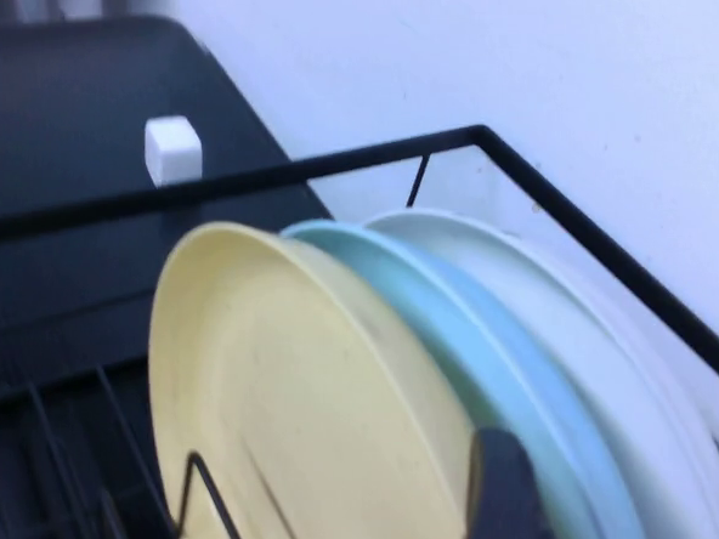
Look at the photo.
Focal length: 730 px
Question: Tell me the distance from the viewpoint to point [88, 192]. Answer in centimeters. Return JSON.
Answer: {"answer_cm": 45.1}

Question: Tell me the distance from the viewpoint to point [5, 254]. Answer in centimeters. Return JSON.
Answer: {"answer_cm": 39.2}

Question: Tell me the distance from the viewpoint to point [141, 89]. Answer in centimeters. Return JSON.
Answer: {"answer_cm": 54.2}

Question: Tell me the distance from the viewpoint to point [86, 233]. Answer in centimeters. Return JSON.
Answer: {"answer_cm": 40.8}

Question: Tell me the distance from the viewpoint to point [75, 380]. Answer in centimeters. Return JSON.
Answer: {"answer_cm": 35.0}

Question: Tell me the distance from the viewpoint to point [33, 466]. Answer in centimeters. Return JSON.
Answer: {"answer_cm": 31.5}

